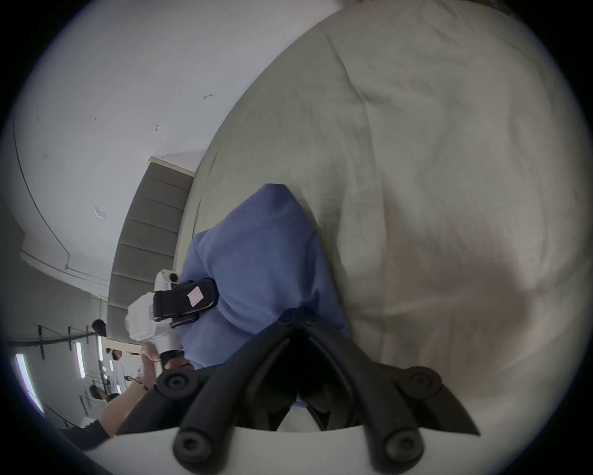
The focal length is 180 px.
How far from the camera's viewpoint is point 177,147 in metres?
0.882

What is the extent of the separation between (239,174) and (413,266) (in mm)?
275

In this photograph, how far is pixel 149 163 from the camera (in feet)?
2.843

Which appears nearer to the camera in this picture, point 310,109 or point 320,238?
point 320,238

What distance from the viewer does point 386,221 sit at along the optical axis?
8.7cm

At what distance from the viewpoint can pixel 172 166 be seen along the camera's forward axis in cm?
97.4

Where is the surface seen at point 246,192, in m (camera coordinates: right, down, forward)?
(-0.066, -0.060, 0.223)

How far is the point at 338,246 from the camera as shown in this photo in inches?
4.14

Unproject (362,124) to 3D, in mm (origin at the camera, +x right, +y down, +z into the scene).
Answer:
(51, -86, 110)

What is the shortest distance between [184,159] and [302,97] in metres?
1.164

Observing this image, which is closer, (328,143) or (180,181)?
(328,143)

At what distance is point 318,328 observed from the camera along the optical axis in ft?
0.257

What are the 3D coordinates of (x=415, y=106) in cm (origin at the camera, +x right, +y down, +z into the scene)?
(8.2, -9.0, 7.9)

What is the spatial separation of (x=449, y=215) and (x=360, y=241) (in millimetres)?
51

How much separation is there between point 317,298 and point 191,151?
1.256m

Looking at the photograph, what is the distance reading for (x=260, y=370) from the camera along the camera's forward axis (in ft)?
0.179

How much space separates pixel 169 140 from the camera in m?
0.814

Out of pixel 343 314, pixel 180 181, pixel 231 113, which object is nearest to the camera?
pixel 343 314

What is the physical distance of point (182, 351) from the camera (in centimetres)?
19.4

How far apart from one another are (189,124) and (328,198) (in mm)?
1117

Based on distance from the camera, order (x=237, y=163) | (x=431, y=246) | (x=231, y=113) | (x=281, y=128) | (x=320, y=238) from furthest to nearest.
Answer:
(x=231, y=113)
(x=237, y=163)
(x=281, y=128)
(x=320, y=238)
(x=431, y=246)

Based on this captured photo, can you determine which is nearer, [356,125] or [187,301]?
[356,125]

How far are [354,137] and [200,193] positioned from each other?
0.577m
